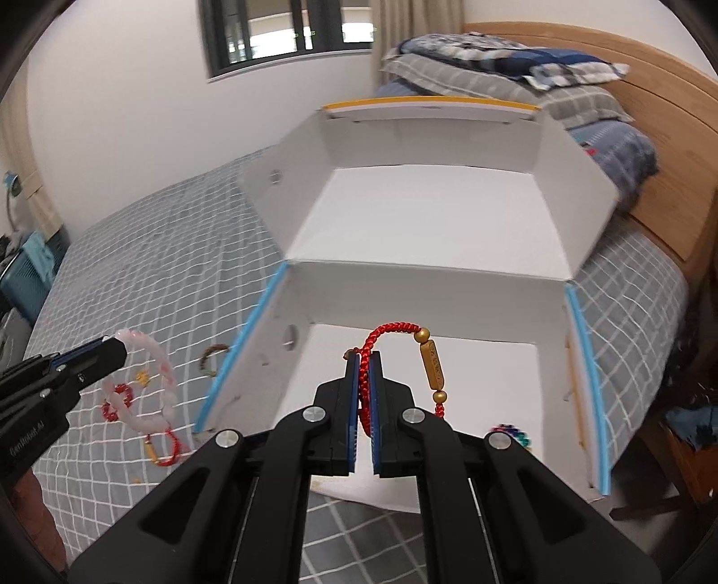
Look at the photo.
What distance is the white open box near (482,382) from the camera at (meters)? 0.303
Which one is deeper in the image, the point at (274,421) or the point at (173,327)? point at (173,327)
Which is further off, the point at (465,123) or the point at (240,89)? point at (240,89)
Looking at this photo, what's the depth of the point at (365,298) (meters)? 0.335
